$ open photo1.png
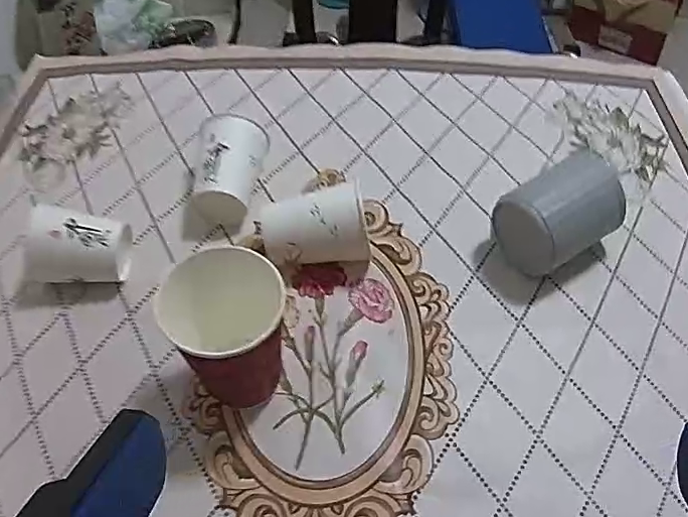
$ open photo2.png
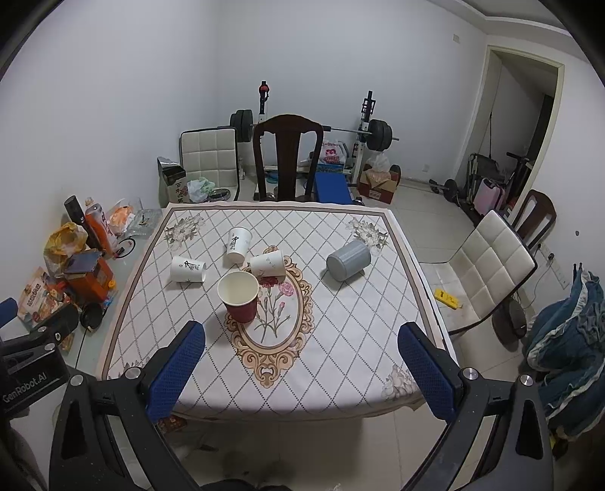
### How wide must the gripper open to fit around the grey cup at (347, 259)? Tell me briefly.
Somewhere near 7.8 cm.

